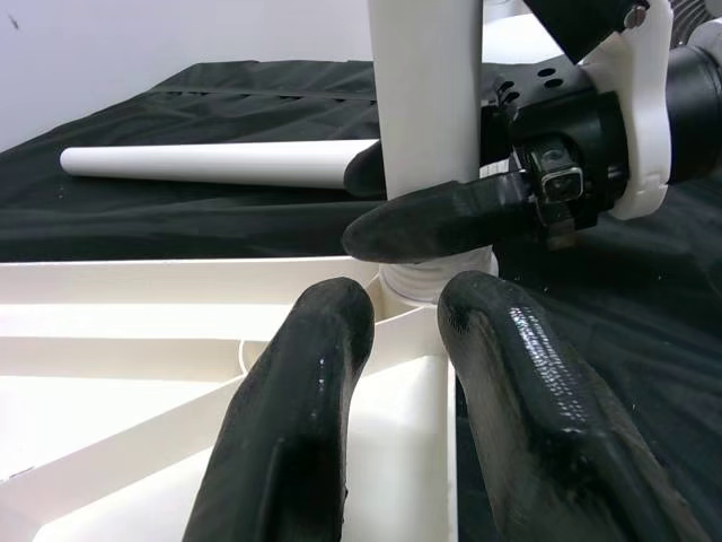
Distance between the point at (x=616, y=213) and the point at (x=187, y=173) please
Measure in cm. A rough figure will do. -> About 33 cm.
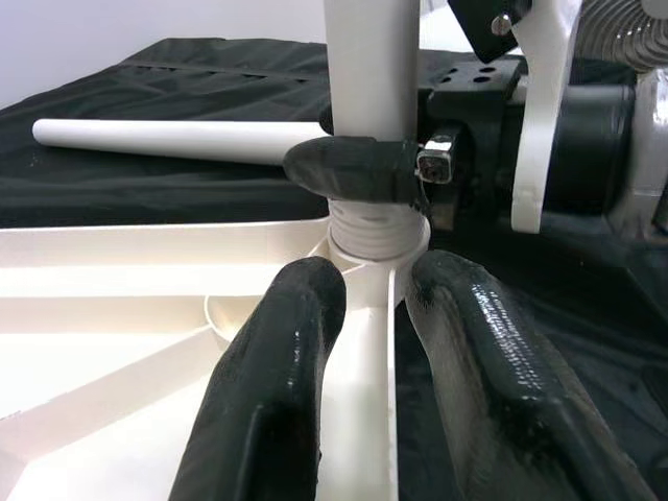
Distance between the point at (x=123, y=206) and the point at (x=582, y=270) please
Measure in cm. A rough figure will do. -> About 32 cm.
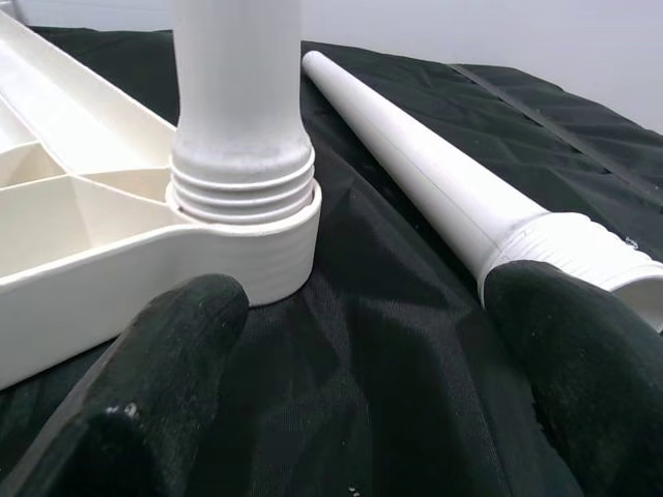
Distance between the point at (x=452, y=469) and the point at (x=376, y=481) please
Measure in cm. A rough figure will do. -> About 2 cm.
